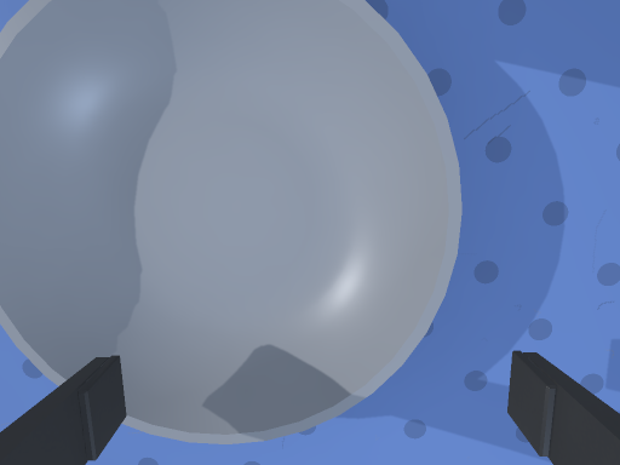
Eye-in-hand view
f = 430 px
1. What is the direct line distance between pixel <561, 222> and pixel <304, 320>, in cm?
8.0
2. Give me the range from the camera to pixel <561, 222>. (in cm)
12.4
3. How far is pixel <185, 171> from the bowl at <222, 206>, in cm?
1.4
4. Give an estimate of the distance between pixel <287, 294> and pixel <252, 70>. (in cm)
6.4
5. what depth is the bowl at <222, 206> at
(in cm)
12.3
